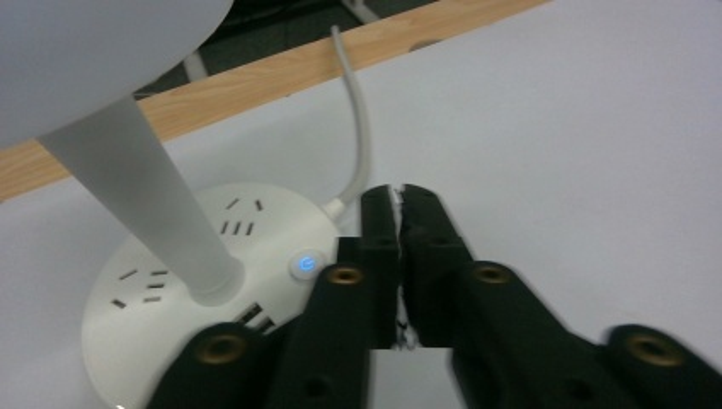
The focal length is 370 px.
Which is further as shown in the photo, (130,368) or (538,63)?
(538,63)

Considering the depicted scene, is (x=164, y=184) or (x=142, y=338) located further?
(x=142, y=338)

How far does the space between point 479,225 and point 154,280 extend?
0.543ft

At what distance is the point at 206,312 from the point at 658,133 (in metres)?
0.290

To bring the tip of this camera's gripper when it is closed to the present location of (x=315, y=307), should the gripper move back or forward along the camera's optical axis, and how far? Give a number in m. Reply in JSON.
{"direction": "back", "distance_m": 0.050}

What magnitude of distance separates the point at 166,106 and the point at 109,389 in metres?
0.251

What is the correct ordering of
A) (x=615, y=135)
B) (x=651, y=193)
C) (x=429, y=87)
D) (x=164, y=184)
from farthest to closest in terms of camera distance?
1. (x=429, y=87)
2. (x=615, y=135)
3. (x=651, y=193)
4. (x=164, y=184)

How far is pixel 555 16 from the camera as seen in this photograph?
33.8 centimetres

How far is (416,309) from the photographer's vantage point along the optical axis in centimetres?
8.0

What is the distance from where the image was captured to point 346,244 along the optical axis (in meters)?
0.091

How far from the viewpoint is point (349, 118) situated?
0.266 metres

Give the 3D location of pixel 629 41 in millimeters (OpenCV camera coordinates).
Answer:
(225, -137, 308)

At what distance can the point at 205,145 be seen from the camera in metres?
0.259

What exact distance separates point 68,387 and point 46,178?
172mm

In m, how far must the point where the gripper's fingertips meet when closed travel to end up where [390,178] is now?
0.121

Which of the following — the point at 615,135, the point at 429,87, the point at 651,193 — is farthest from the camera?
the point at 429,87

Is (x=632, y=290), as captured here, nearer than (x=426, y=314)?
No

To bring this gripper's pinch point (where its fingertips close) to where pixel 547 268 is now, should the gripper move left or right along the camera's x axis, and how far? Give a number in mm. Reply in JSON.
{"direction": "right", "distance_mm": 86}

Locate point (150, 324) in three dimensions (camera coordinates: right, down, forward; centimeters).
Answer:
(-8.7, 4.9, 15.1)

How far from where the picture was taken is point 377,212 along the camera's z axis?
0.307 ft

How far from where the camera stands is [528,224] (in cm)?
20.7

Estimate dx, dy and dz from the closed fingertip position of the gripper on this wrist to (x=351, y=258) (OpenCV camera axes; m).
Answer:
(-0.012, 0.005, -0.027)

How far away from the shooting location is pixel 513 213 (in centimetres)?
21.1

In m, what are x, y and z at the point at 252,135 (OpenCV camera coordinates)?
(-0.077, -0.049, 0.262)

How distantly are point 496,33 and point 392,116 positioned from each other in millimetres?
145

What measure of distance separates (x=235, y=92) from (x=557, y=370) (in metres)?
0.330

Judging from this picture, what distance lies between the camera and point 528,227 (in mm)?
205
